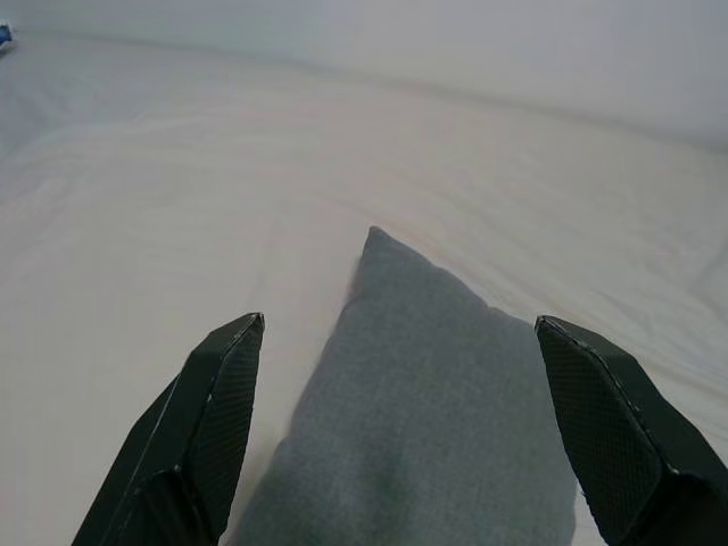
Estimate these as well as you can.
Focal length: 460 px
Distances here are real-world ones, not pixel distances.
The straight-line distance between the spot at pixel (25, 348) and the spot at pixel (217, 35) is 66.6 centimeters.
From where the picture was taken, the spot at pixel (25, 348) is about 42.4 centimeters away.
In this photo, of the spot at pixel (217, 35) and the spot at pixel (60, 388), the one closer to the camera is the spot at pixel (60, 388).
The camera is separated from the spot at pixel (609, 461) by 7.9 centimeters.
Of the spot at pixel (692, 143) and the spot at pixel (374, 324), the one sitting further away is the spot at pixel (692, 143).
